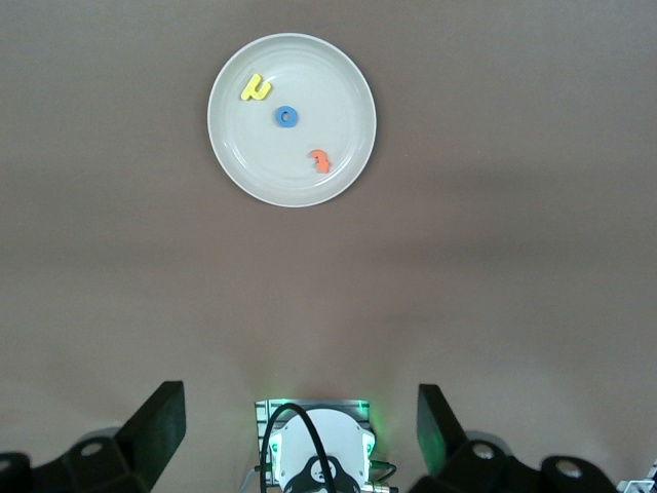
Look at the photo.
- depth check: the spot at 165,355 vs the spot at 583,64, which is farther
Tell me briefly.
- I think the spot at 165,355.
- If I'm looking through this camera, how far away is the spot at 120,379? Tell me briefly.
- It's about 65 centimetres away.
- need distance the spot at 482,48 to the spot at 120,379
Tell me briefly.
- ~72 centimetres
- Depth to the spot at 176,66, please. Tell me briefly.
- Somewhere near 46 centimetres.
- Estimate depth: the spot at 468,122. Tell me briefly.
- Maybe 49 centimetres.
- What is the depth value of the spot at 422,342? Tell me briefly.
- It's 63 centimetres away.
